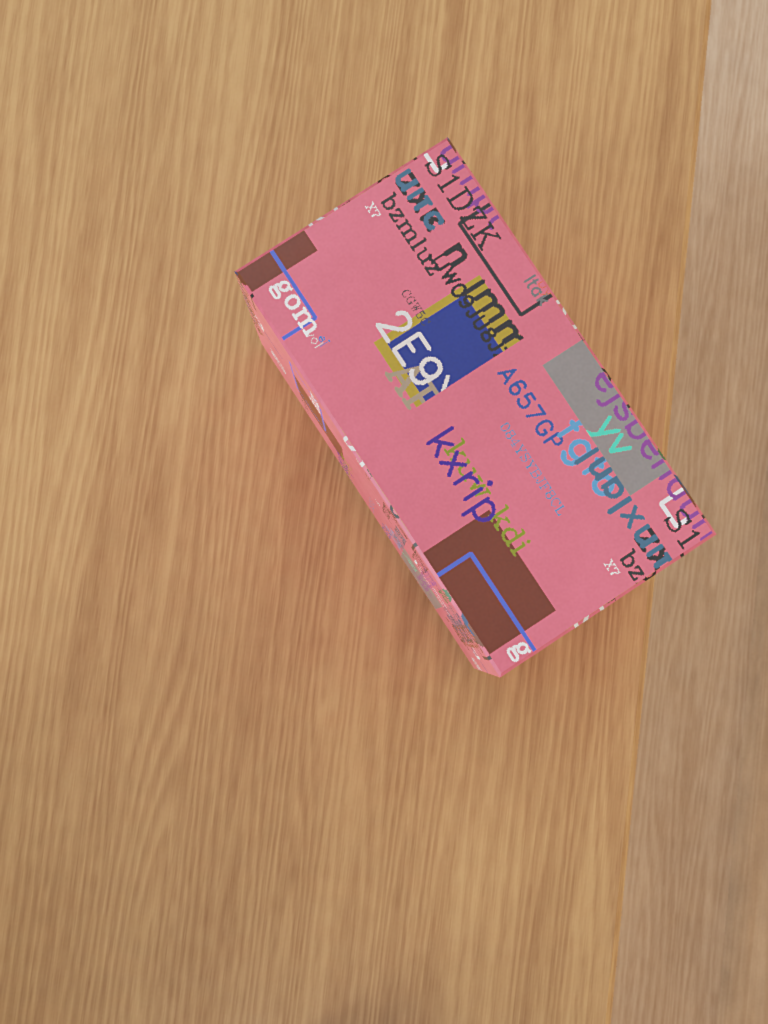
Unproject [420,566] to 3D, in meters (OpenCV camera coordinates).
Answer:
(0.009, 0.014, 0.324)

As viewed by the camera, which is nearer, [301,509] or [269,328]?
[269,328]

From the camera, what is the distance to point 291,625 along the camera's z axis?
14.82 inches

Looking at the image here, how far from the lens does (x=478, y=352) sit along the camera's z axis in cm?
30.5

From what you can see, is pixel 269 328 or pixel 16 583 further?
pixel 16 583

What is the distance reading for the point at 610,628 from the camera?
37.7 cm

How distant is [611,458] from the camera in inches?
11.92

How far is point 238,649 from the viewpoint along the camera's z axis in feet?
1.23

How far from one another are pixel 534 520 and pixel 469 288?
5.8cm

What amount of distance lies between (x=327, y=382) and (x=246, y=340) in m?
0.09

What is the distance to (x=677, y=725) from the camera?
1.26 meters

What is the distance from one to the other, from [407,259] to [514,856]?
17.7cm

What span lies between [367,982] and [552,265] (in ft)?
0.72

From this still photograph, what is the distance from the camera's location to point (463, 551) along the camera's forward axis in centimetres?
30.0

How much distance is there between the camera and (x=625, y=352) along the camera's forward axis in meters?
0.39

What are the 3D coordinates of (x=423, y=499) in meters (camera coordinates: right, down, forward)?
(0.009, -0.003, 0.301)
